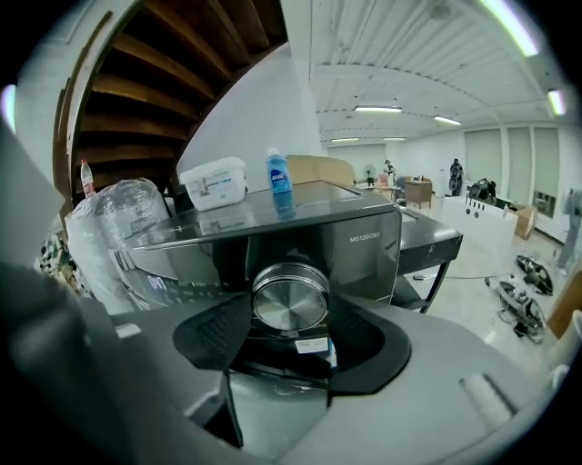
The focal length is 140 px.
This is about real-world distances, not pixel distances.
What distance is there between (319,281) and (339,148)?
5.758 m

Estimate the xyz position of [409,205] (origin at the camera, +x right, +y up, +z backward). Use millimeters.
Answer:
(3327, 627, -3131)

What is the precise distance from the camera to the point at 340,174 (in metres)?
0.803

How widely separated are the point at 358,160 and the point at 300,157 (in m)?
5.069

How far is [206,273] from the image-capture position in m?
0.113

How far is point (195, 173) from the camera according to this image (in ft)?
0.898

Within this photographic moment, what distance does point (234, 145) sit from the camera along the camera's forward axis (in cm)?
131.5

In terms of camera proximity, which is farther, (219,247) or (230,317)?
(219,247)

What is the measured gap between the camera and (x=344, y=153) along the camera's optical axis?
468.2cm

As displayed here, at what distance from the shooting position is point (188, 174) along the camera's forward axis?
0.274 m

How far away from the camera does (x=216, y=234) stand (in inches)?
4.14

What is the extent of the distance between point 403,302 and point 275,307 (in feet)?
3.448

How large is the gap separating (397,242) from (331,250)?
0.059 m

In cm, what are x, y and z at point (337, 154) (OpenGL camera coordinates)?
(176.1, 278.0, -469.9)

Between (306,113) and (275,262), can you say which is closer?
(275,262)

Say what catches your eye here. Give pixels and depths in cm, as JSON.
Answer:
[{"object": "blue bottle", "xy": [278, 178], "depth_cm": 32.1}, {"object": "steel dial", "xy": [289, 294], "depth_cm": 10.0}]

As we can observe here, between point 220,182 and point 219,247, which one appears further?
point 220,182

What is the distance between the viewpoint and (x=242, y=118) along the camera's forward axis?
1198 millimetres
